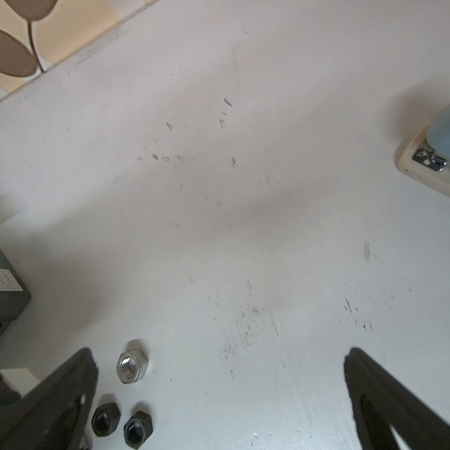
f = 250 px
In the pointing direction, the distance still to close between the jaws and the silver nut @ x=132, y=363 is 9.3 centimeters.
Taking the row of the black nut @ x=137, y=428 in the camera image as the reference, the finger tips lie above it.
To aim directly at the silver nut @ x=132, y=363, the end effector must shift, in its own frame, down.
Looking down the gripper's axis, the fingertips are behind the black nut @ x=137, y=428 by 5.9 centimeters.
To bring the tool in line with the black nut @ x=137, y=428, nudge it left.
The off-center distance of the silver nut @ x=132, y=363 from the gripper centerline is 8.1 centimeters to the left.
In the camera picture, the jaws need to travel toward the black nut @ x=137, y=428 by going down.
